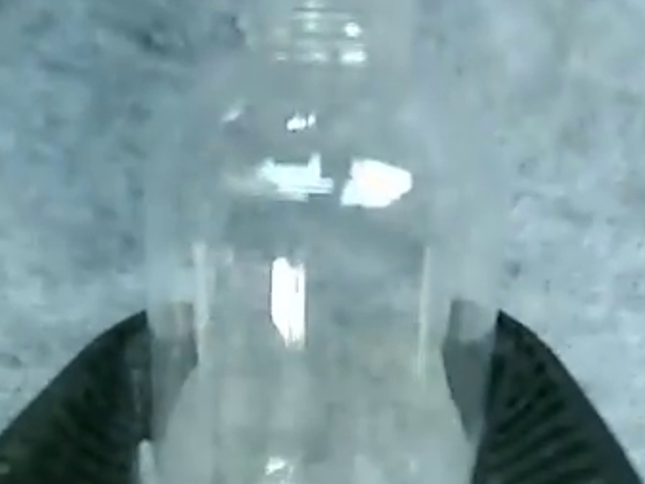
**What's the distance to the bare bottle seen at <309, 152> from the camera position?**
Approximately 0.116 metres.

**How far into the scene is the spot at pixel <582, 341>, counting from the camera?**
0.139 metres or so.

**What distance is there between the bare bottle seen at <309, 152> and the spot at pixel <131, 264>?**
My estimate is 0.036 metres.

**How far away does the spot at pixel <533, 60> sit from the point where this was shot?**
That's 0.120 metres.

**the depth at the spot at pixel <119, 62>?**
Close to 0.121 metres.

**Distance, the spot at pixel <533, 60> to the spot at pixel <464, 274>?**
Around 0.032 metres.

